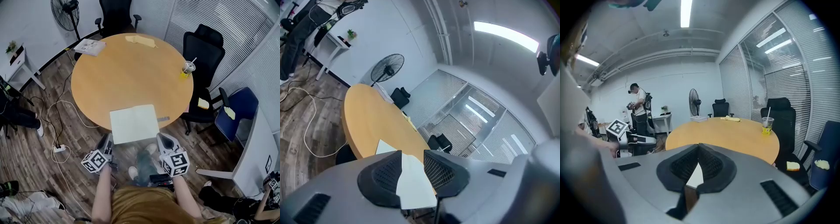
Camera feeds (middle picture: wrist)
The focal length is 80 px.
Query: Say the depth of the spot at (387,81). Reply in plain English.
Result: Depth: 1.77 m.
Query: Camera-to-spot at (478,93) range? Reply in plain English.
Result: Roughly 1.52 m.
Query: Is the spot at (394,53) farther from the camera than the spot at (429,82), or is it the other way around? Reply in plain English.
Result: The spot at (429,82).
Query: In terms of depth, which comes first from the camera: the spot at (434,133) or the spot at (439,47)? Reply in plain English.
Result: The spot at (434,133), by the look of it.
Query: Distance from the spot at (478,93) to the spot at (457,117)? Reply in plain English.
Result: They're about 0.79 m apart.
